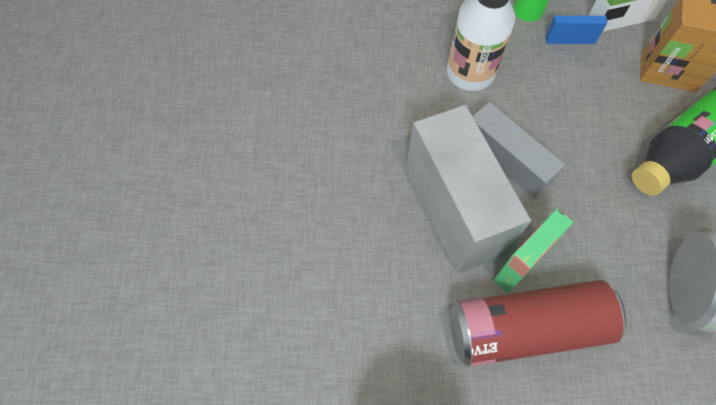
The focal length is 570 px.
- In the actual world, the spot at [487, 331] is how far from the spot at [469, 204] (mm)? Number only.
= 101
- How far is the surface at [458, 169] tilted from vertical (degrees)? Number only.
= 90
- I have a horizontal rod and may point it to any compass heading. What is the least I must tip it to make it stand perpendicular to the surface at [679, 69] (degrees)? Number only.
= 0
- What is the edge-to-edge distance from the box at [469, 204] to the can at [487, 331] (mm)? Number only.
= 32
